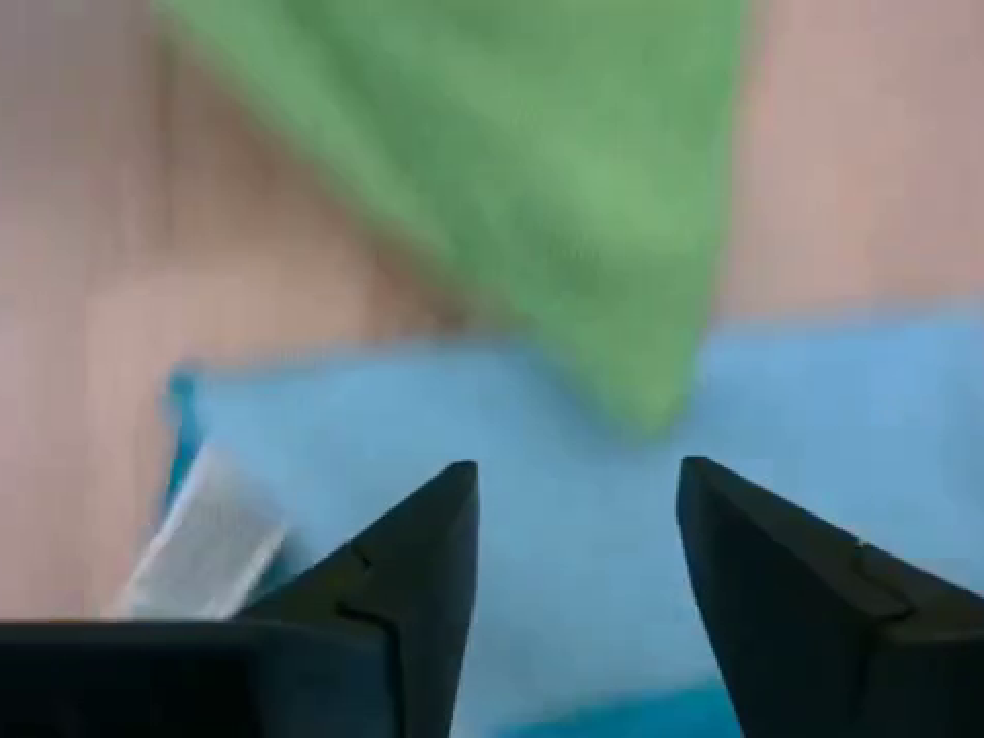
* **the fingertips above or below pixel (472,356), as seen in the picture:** below
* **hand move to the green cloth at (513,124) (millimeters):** left 11, then up 56, then forward 80
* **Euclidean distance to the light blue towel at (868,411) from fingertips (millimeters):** 80
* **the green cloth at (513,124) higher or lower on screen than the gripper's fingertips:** higher
